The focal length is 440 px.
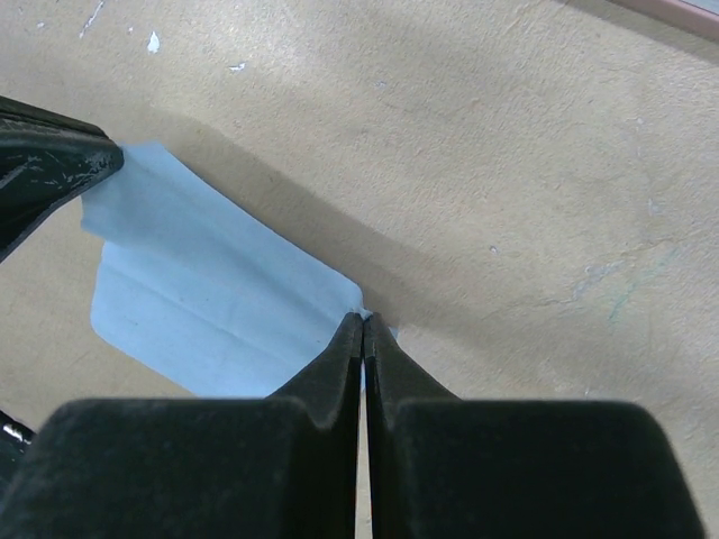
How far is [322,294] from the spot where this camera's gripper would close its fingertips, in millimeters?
33

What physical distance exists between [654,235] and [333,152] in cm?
11.6

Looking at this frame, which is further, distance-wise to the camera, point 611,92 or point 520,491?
point 611,92

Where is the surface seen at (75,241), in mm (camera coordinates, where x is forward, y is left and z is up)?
(208, 139, 16)

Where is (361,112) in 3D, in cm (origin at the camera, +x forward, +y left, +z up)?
(16.0, 0.2, 5.9)

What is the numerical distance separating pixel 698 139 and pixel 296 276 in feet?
0.478

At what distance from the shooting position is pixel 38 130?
0.415 ft

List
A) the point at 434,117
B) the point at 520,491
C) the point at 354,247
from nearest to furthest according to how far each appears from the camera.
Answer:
the point at 520,491, the point at 434,117, the point at 354,247

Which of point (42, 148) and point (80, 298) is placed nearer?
point (42, 148)

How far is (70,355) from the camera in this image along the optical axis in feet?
0.759

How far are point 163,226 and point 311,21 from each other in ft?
0.330

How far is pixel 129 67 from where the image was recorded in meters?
0.176

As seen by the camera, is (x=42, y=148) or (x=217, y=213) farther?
(x=217, y=213)

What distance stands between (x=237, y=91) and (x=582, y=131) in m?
0.125

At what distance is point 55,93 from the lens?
7.39 inches

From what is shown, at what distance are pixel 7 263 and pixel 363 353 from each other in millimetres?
217

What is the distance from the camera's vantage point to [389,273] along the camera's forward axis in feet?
0.573

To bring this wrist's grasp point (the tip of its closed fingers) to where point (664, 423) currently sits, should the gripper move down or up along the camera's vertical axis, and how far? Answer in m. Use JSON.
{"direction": "down", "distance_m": 0.040}

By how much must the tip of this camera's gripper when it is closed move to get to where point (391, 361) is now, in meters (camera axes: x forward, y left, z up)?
(-0.050, -0.007, -0.004)

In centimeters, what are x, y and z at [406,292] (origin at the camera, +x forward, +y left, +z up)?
(17.5, -1.5, -0.7)

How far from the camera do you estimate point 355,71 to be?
156 mm

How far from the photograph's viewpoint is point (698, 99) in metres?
0.134

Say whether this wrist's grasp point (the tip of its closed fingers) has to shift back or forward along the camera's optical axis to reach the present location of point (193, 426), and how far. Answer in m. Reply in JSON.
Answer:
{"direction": "back", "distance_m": 0.116}

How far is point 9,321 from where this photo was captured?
235 mm

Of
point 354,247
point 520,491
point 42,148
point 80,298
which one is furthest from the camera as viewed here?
point 80,298

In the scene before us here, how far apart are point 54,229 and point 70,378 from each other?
8.3 cm

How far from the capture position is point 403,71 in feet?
0.499
